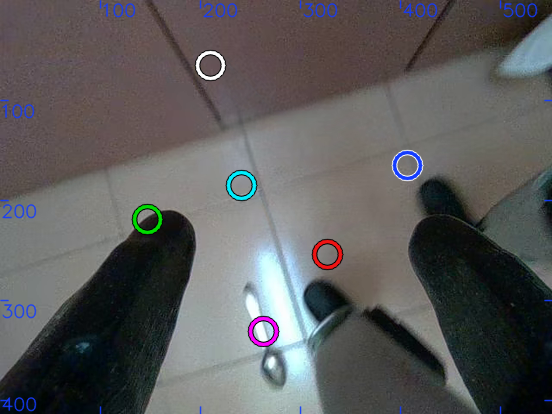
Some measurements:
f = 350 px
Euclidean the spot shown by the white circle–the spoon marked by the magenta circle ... 0.466 m
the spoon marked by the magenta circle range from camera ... 0.647 m
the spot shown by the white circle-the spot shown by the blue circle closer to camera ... The spot shown by the white circle
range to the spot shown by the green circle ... 0.095 m
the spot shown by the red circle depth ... 0.648 m
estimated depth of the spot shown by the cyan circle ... 0.665 m
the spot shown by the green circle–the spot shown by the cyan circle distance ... 0.573 m
